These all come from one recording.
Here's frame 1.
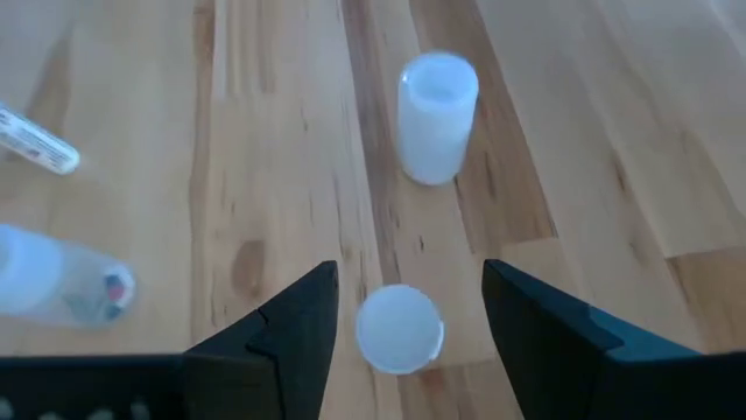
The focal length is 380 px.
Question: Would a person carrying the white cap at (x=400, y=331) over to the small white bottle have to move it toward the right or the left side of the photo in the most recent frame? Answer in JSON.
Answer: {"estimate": "left"}

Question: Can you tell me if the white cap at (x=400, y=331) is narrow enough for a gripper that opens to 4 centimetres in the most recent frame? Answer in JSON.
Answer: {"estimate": true}

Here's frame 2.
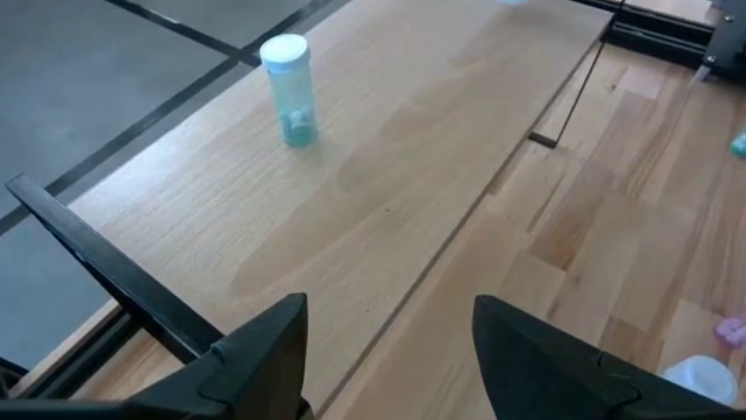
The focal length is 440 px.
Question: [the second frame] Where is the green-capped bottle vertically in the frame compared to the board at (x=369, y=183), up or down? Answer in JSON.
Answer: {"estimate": "up"}

